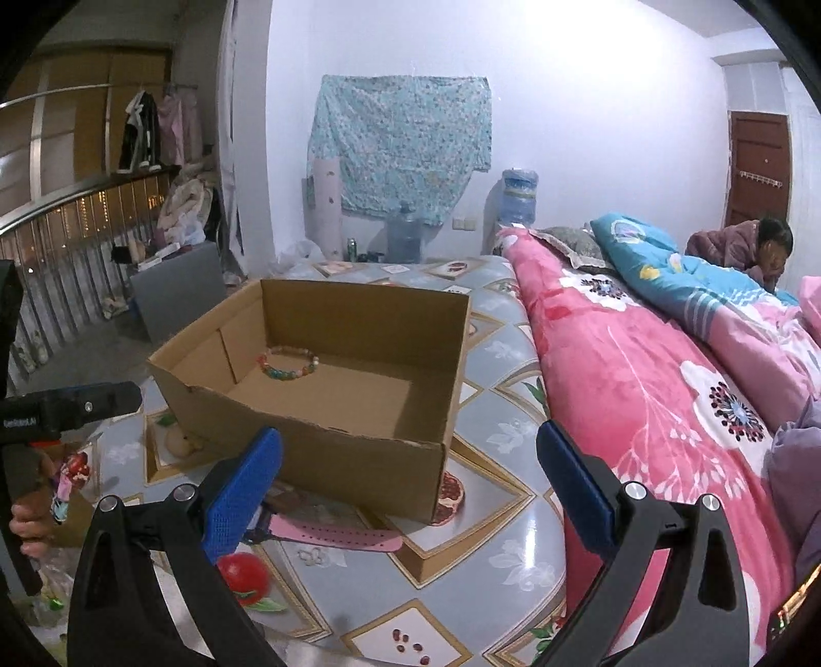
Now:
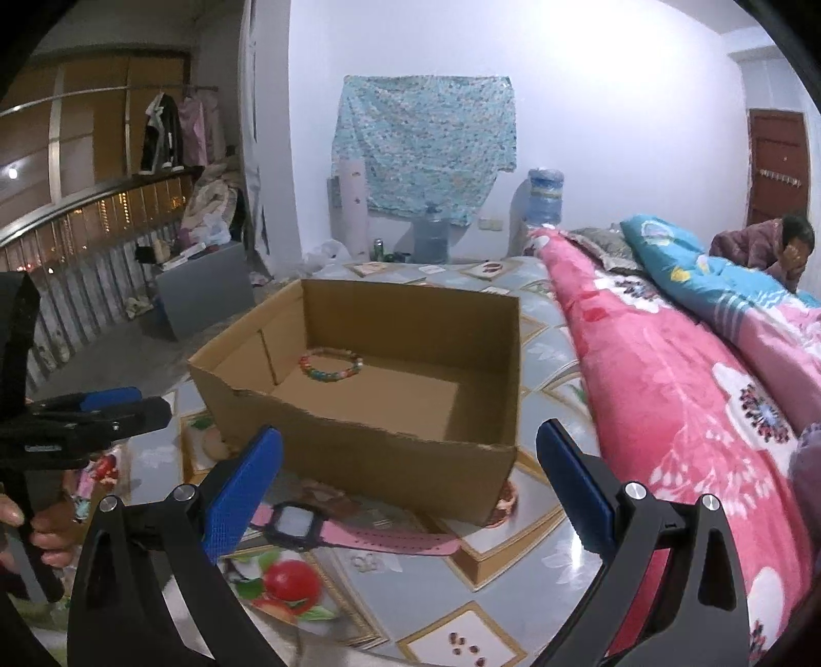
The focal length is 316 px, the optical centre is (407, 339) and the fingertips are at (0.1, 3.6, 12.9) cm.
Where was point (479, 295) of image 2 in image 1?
[434, 294]
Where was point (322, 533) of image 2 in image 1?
[270, 526]
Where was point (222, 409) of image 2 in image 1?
[182, 407]
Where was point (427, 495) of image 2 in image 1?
[372, 491]
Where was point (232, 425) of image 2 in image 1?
[192, 423]
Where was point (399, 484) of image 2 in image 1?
[341, 479]
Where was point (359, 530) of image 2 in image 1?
[305, 525]
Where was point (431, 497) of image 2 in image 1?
[377, 493]
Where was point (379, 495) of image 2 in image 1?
[326, 491]
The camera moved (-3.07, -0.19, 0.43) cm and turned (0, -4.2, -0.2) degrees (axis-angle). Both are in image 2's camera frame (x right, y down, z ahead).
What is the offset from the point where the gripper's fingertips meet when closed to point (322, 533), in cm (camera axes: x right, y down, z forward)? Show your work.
Match in image 1: (270, 526)
Lens distortion: too large to triangulate
Depth by eye ≈ 22.4 cm
Right of the camera ≈ -7.2 cm
Down from the camera ≈ 16.4 cm
From the fingertips = (right, down, depth) − fingertips = (-7.2, 16.4, 22.4) − (0.1, 3.6, 12.9) = (-7.3, 12.8, 9.5) cm
Would closing now pinch that exact spot? no
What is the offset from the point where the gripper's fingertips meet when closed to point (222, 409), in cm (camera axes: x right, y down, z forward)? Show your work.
Match in image 1: (182, 407)
Lens distortion: too large to triangulate
Depth by eye ≈ 26.8 cm
Right of the camera ≈ -18.2 cm
Down from the camera ≈ 6.9 cm
From the fingertips = (right, down, depth) − fingertips = (-18.2, 6.9, 26.8) − (0.1, 3.6, 12.9) = (-18.3, 3.3, 13.9) cm
Would closing now pinch that exact spot? no
